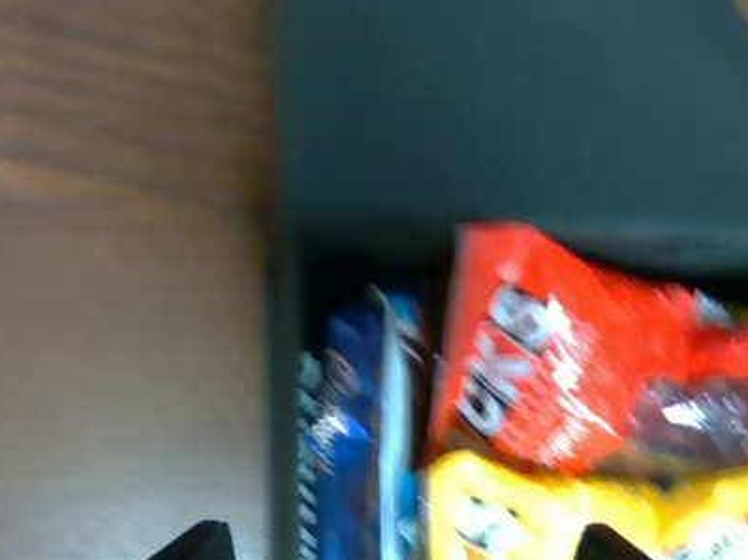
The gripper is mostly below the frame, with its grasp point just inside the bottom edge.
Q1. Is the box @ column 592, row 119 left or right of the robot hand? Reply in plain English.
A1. right

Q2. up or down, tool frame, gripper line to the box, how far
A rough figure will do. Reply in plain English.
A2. Moving 50 millimetres up aligns it.

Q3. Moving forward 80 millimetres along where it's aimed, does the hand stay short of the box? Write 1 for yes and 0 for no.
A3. 1

